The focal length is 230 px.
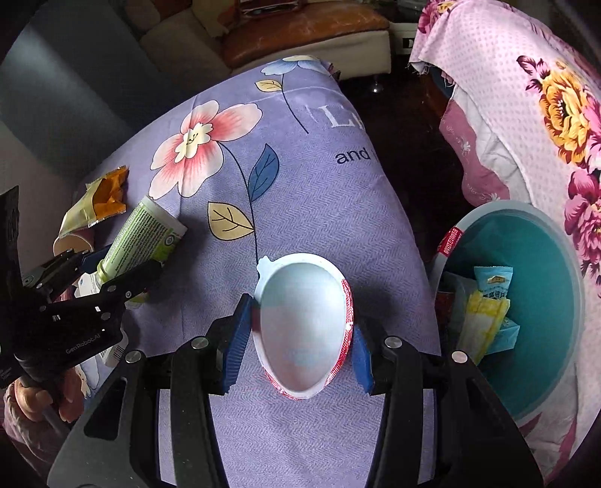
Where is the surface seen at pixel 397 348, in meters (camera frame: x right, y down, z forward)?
(0.036, 0.038, 0.070)

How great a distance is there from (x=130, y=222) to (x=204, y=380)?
0.494 ft

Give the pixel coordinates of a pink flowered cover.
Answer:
[545, 113]

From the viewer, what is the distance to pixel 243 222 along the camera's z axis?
174 mm

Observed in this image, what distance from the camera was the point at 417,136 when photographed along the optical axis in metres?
0.747

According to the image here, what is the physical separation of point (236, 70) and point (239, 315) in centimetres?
89.0

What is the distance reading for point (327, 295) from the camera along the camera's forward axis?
0.103 metres

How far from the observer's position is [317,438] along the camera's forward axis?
10.3 cm

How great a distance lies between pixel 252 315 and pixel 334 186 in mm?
104

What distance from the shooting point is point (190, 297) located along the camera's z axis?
0.164m

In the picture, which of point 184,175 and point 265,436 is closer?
point 265,436

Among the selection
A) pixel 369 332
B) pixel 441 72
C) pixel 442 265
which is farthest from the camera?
pixel 441 72

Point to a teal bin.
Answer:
(556, 285)

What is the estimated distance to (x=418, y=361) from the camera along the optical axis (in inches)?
2.43

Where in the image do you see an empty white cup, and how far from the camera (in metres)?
(301, 319), 0.108 metres

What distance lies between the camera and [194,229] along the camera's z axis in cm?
18.7

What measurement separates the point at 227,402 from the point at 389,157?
0.849 metres

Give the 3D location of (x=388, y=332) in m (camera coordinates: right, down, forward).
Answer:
(0.053, 0.052, 0.118)

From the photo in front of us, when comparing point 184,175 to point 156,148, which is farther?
point 156,148

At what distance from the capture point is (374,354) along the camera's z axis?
7.2cm
